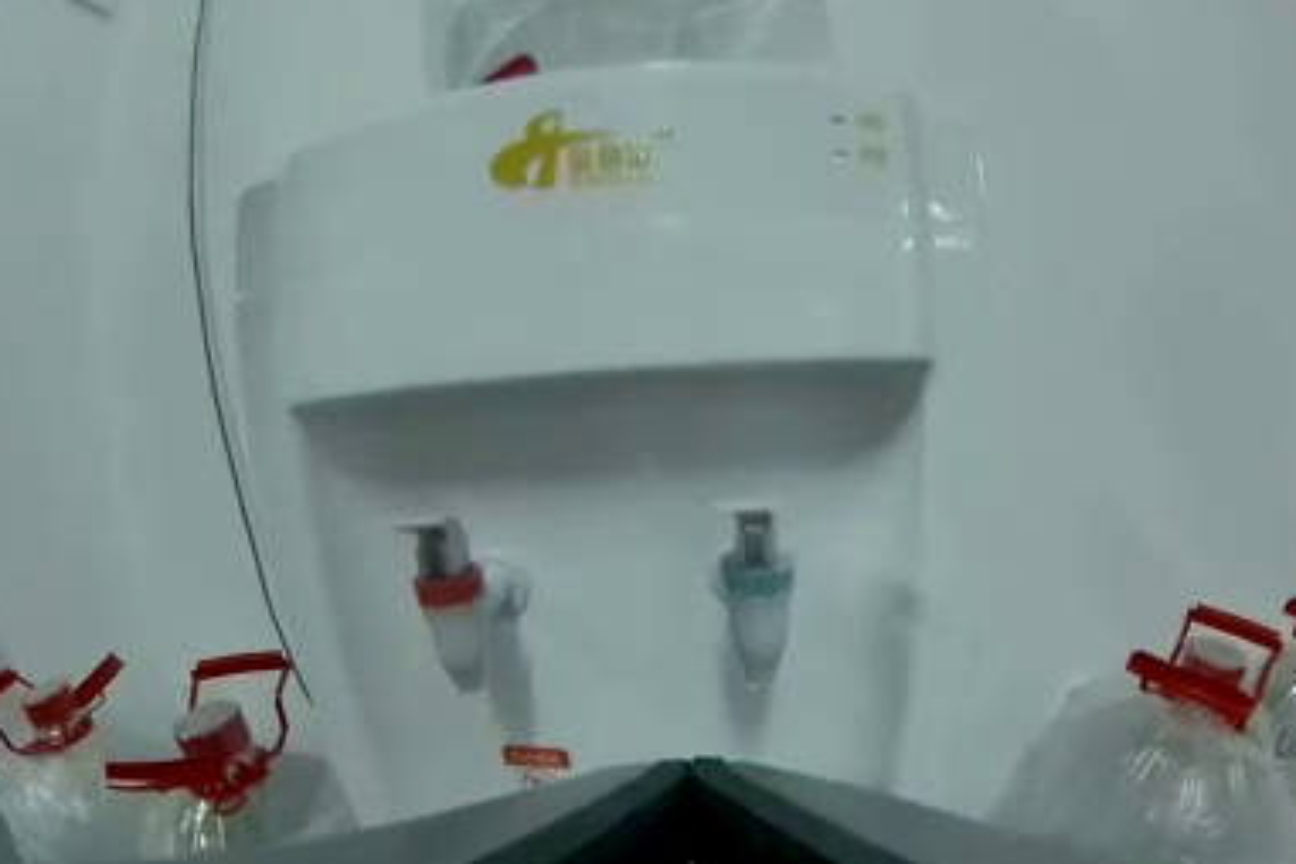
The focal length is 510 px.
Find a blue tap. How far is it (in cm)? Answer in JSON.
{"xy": [756, 590], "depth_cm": 15.9}
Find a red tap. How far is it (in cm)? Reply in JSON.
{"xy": [454, 593], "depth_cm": 16.2}
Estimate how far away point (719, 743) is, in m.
0.233
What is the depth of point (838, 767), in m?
0.234
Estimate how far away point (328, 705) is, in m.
0.207
